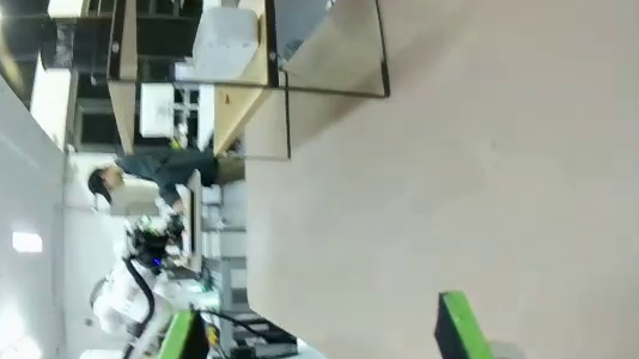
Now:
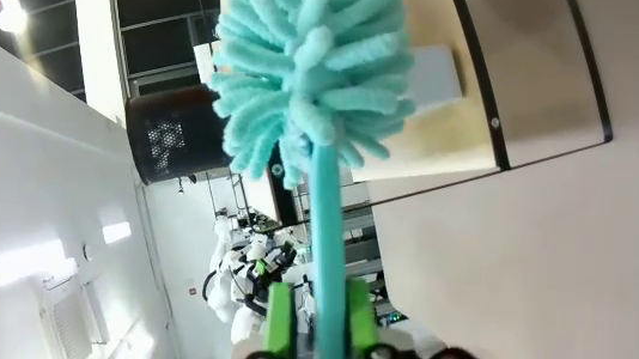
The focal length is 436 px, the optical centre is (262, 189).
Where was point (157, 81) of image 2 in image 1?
[101, 113]
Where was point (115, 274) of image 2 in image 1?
[16, 281]
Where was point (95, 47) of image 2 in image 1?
hidden
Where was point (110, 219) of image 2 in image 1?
[22, 228]
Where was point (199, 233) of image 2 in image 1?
[106, 266]
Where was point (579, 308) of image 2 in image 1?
[367, 250]
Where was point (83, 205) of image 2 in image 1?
[1, 204]
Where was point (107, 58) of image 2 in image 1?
[60, 74]
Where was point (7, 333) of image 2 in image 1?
out of view
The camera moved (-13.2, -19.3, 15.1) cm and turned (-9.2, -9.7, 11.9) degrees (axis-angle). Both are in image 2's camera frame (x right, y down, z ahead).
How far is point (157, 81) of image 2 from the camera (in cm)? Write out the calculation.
In image 1: (101, 113)
Lens distortion: too large to triangulate
Depth ≈ 632.5 cm
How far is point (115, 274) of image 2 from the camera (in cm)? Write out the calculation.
In image 1: (16, 281)
Lens distortion: too large to triangulate
Depth ≈ 467.0 cm
